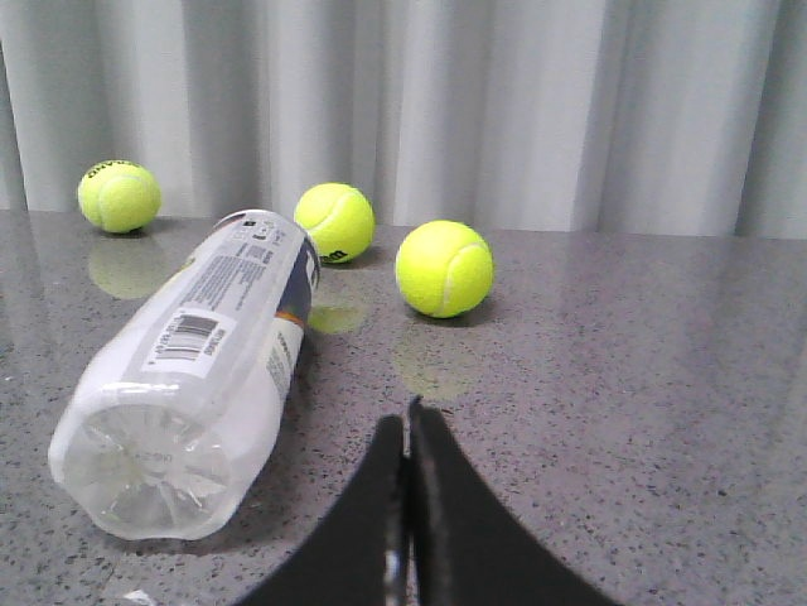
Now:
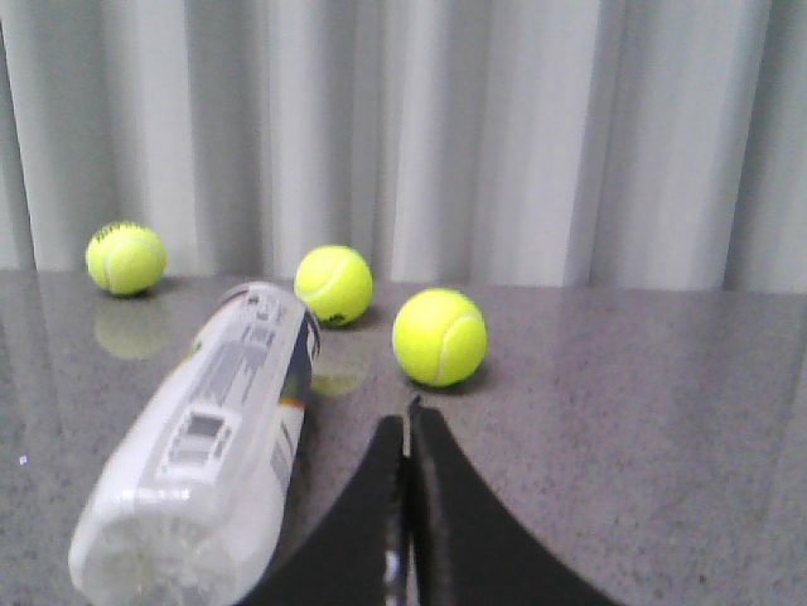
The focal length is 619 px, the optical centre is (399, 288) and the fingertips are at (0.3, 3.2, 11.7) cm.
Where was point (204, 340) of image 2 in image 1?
[198, 256]
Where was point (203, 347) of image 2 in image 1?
[197, 261]
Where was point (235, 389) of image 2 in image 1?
[230, 297]
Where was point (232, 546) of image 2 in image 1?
[225, 440]
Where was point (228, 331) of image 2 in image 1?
[223, 247]
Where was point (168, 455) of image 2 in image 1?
[156, 350]
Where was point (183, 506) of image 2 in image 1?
[171, 397]
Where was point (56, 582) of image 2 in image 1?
[39, 487]
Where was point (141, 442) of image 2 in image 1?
[128, 339]
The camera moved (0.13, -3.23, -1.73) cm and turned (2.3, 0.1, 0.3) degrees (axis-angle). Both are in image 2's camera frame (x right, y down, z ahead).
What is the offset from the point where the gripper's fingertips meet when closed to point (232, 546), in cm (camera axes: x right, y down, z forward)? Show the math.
Match in image 1: (225, 440)
Lens distortion: small
Without the rotation = (225, 440) rotated by (-2.3, -0.1, -0.3) degrees = (223, 468)
Parallax in y = 468 - 546 = -78 px
Pixels from centre = 468 - 288 = 180 px
Depth = (focal length * move down - pixels from centre * move ahead) / parallax = (619 * (-3.23) - 180 * (-1.73)) / (-78) = (-1999.37 - (-311.4)) / (-78) = -1687.97 / (-78) = 21.6 cm
Right of the camera ≈ -5.8 cm
Down from the camera ≈ 8.9 cm
From the fingertips = (right, down, depth) - fingertips = (-5.8, 8.9, 21.6) - (0.3, 3.2, 11.7) = (-6.1, 5.7, 9.9) cm
Between the fingers? no
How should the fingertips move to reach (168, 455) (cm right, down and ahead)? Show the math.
Match in image 1: (156, 350)
Lens distortion: small
Without the rotation = (156, 350) rotated by (-2.3, -0.1, -0.3) degrees = (154, 377)
Parallax in y = 377 - 455 = -78 px
Pixels from centre = 377 - 288 = 89 px
Depth = (focal length * move down - pixels from centre * move ahead) / parallax = (619 * (-3.23) - 89 * (-1.73)) / (-78) = (-1999.37 - (-153.97)) / (-78) = -1845.4 / (-78) = 23.7 cm
Right of the camera = (x - centre x) * depth / focal length = (168 - 399) * 23.7 / 619 = -8.8 cm
Down from the camera = (y - centre y) * depth / focal length = (455 - 288) * 23.7 / 619 = 6.4 cm
From the fingertips = (right, down, depth) - fingertips = (-8.8, 6.4, 23.7) - (0.3, 3.2, 11.7) = (-9.1, 3.2, 12.0) cm
Between the fingers? no
